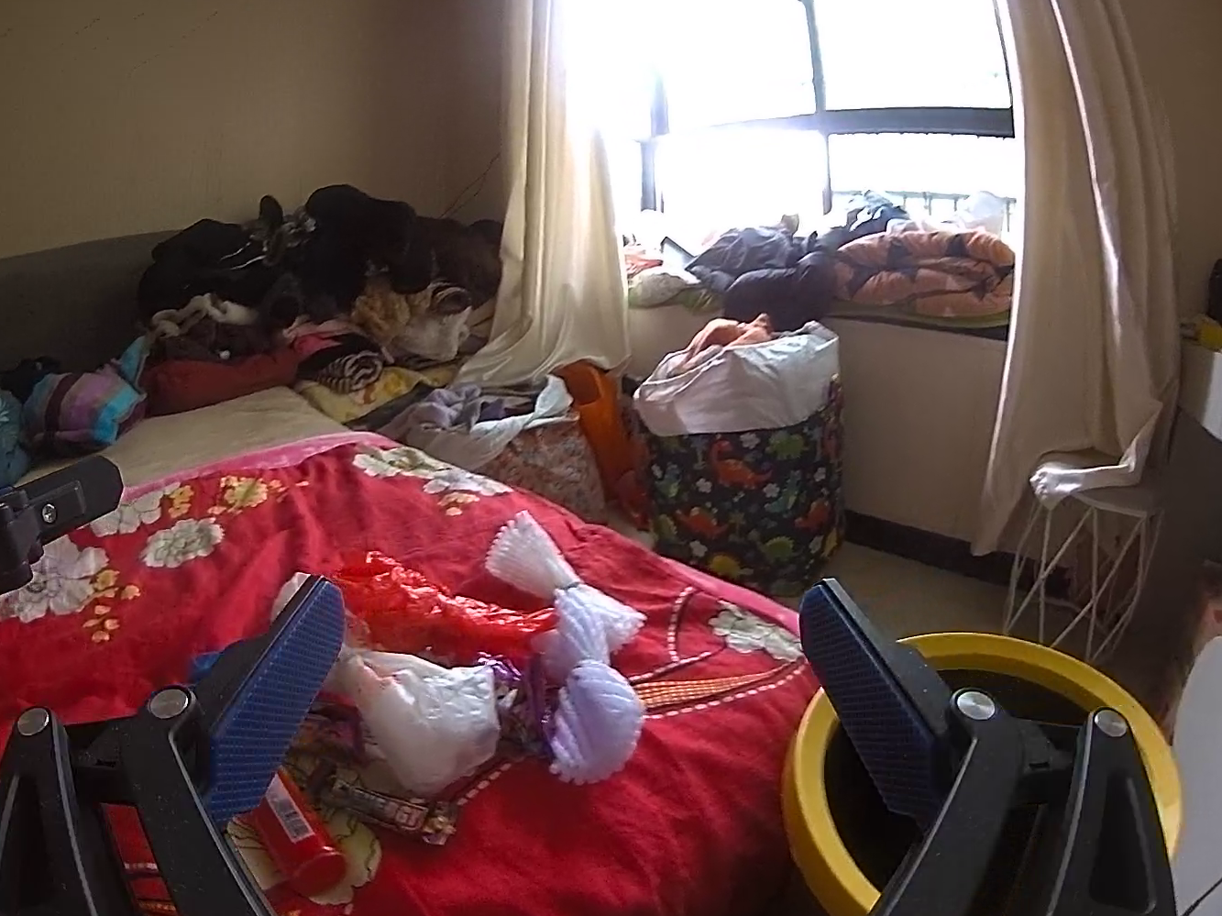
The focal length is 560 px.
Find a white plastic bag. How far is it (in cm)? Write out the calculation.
Location: (752, 386)
Endpoints: (731, 346), (749, 429)
Apparent size = √((749 - 731)² + (429 - 346)²) = 85 px
Physical size ≈ 19.0 cm
Distance from the camera = focal length · physical size / apparent size = 560 · 19.0 / 85 = 125.2 cm
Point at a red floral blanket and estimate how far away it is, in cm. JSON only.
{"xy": [554, 883], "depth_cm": 19.6}
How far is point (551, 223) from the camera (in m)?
1.830
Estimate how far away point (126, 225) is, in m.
1.648
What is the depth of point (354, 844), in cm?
19.9
